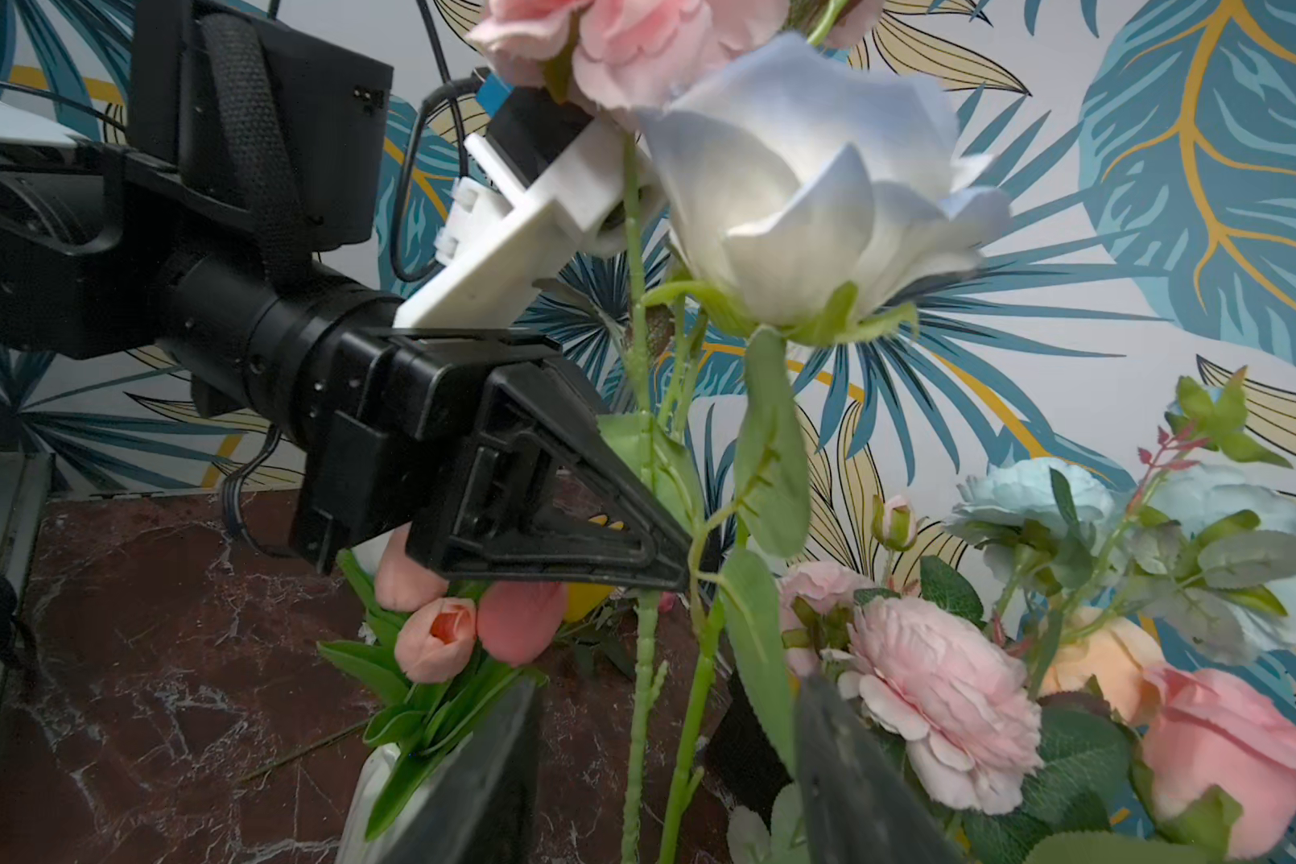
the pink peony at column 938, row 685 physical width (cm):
5
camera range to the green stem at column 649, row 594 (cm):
17
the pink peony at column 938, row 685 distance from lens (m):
0.19
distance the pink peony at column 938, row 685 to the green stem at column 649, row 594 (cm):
11
